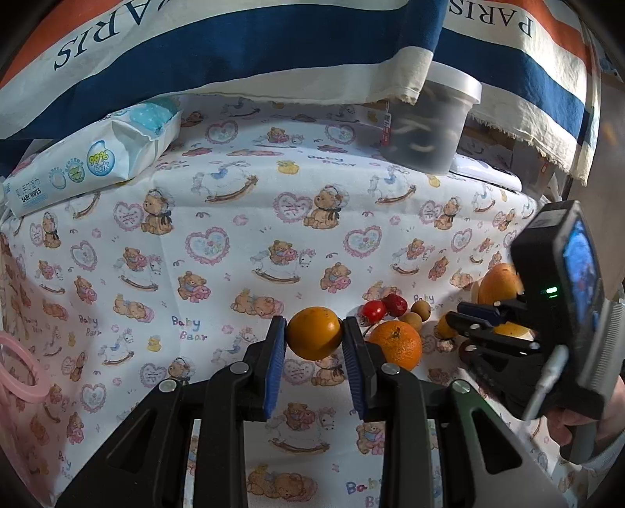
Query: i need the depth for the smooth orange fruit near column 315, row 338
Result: 10.5 centimeters
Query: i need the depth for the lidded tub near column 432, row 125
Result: 17.0 centimeters
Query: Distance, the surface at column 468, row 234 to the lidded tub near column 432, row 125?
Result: 13.7 centimeters
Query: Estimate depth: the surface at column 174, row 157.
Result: 17.8 centimeters
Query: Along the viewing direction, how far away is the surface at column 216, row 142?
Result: 21.7 centimeters
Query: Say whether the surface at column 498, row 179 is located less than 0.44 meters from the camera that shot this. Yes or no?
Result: Yes
